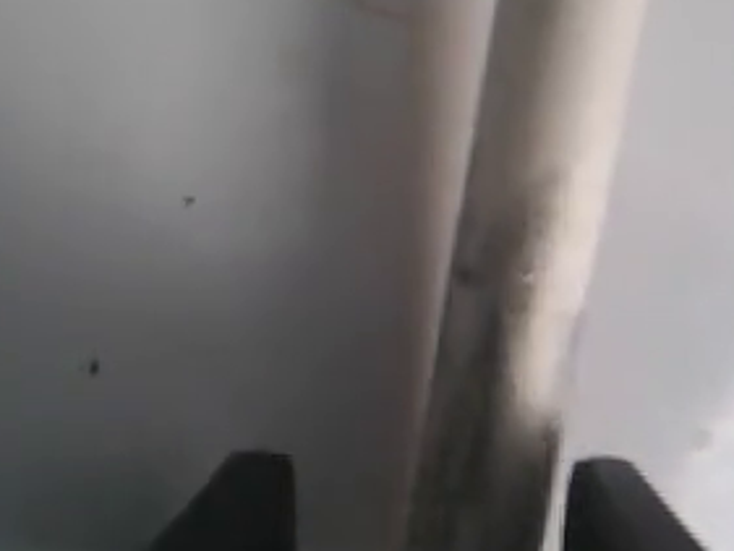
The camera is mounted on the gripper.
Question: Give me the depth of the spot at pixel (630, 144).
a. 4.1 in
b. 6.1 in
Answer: b.

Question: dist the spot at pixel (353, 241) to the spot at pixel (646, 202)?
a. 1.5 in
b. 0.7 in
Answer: a.

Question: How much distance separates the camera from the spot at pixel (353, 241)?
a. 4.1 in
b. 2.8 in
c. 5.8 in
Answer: c.

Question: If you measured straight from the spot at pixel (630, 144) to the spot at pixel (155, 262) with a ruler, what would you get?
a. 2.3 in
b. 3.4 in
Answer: a.

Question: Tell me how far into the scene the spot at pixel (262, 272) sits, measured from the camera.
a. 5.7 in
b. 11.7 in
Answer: a.

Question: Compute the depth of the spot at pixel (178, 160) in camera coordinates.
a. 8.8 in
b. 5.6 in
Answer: b.

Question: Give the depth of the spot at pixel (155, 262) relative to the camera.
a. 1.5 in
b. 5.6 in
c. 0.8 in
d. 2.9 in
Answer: b.

